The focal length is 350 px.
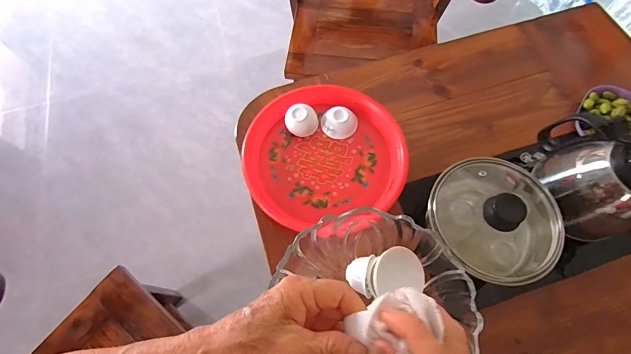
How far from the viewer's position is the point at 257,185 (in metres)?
0.55

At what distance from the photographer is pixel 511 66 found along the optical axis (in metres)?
0.64

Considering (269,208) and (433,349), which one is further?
(269,208)

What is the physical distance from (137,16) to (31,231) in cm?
104.7

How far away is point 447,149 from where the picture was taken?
0.58 m

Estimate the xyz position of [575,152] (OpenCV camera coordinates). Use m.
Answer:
(0.362, -0.036, 0.493)

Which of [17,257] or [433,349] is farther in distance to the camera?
[17,257]

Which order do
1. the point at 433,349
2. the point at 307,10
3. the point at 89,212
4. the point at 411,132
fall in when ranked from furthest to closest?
1. the point at 89,212
2. the point at 307,10
3. the point at 411,132
4. the point at 433,349

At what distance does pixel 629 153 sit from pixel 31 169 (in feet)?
5.89

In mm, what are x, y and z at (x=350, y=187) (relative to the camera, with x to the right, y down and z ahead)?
(55, 15, 555)

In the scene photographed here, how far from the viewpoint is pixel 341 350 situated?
25.2cm

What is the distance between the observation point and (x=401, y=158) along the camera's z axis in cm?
55.2

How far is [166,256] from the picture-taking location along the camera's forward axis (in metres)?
1.22

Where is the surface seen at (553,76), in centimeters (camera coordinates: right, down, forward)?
(43.2, -18.4, 63.6)

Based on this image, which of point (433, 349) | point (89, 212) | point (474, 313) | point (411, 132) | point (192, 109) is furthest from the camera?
point (192, 109)

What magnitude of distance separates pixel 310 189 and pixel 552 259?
0.33 m

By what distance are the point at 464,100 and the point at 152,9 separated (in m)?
1.59

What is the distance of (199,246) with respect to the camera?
1.23 metres

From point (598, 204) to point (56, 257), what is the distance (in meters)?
1.51

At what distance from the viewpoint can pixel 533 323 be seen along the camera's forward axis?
0.48 metres

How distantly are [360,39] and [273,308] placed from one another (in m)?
1.03

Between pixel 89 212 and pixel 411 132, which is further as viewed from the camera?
pixel 89 212

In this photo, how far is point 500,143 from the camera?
0.59 m
